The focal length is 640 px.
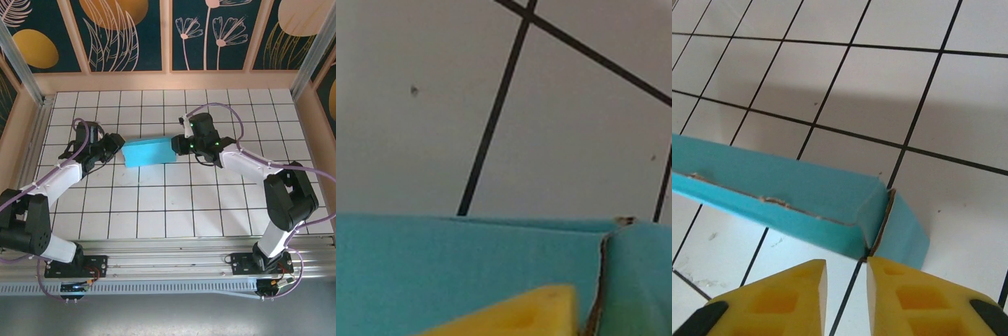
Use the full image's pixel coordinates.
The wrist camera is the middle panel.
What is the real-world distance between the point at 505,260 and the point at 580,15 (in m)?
0.157

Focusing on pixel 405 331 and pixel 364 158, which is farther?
pixel 364 158

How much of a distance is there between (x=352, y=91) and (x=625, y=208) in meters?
0.130

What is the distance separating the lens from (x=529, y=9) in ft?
0.792

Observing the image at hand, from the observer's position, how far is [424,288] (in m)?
0.142

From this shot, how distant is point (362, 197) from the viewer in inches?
8.34

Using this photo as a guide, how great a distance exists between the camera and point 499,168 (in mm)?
240

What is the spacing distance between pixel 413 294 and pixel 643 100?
168mm

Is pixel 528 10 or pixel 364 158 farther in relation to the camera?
pixel 528 10

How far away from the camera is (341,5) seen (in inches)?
7.94

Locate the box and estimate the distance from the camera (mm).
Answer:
[648,266], 101 mm

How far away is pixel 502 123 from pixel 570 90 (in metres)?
0.035

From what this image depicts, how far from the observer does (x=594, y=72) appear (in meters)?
0.264

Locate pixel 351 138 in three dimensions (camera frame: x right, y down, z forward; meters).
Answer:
(-0.045, -0.010, 0.208)

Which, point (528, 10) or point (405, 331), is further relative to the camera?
point (528, 10)

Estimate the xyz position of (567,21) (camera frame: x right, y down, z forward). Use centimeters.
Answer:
(2.5, -5.8, 25.2)

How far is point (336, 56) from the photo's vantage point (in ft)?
0.664

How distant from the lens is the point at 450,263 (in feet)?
0.446
